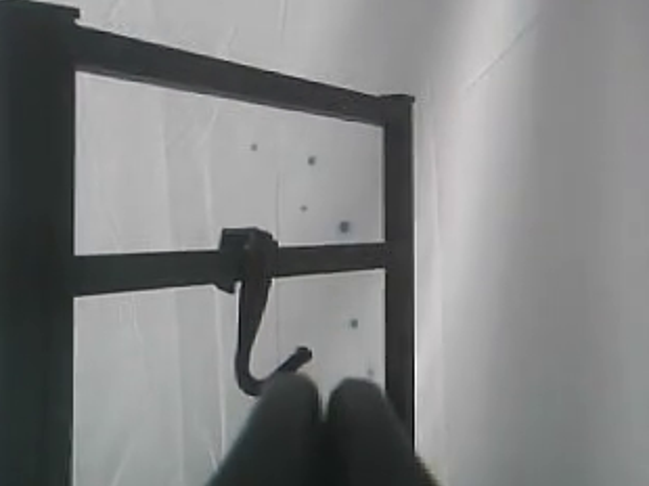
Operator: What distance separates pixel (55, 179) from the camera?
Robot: Seen from the camera, pixel (55, 179) lies at a depth of 23.1 cm.
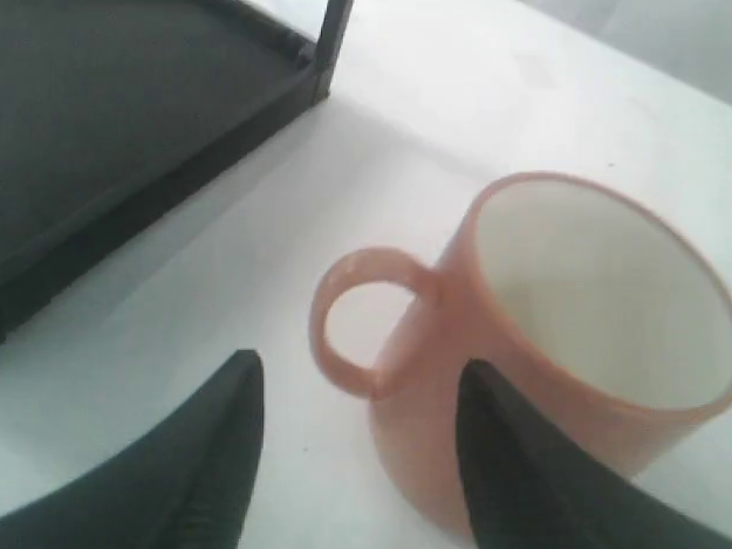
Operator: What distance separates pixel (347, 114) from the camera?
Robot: Seen from the camera, pixel (347, 114) lies at a depth of 34.3 cm.
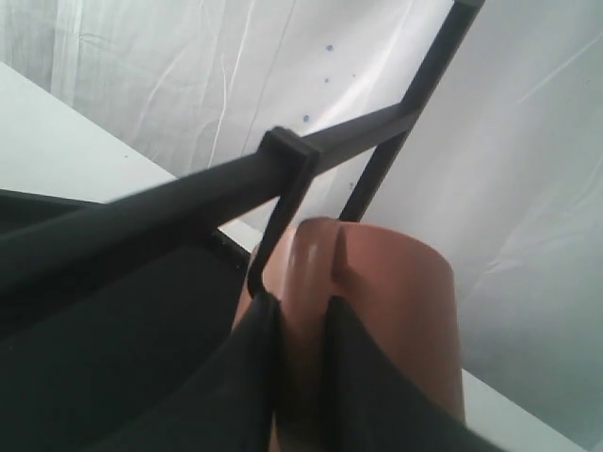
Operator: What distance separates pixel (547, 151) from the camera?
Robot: Seen from the camera, pixel (547, 151) lies at a depth of 54.6 cm.
